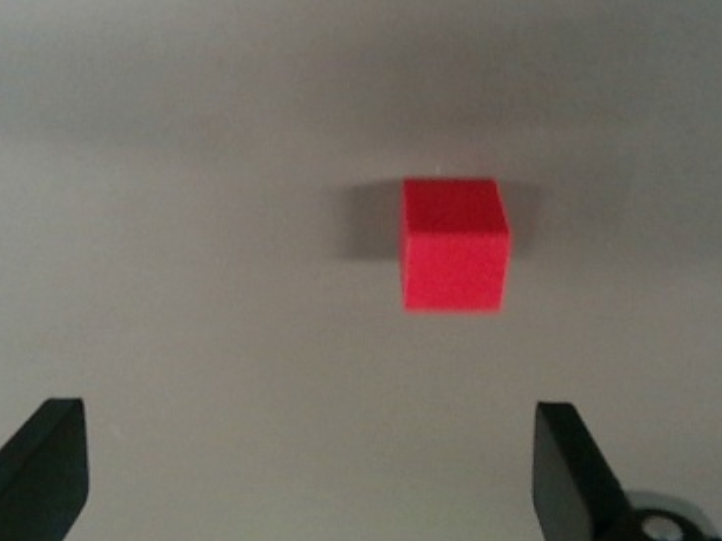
The photo places the red cube at x=456, y=244 at a depth of 26.0 centimeters.
Seen from the wrist camera, the red cube at x=456, y=244 is offset from the fingertips by 4.3 centimeters to the right.
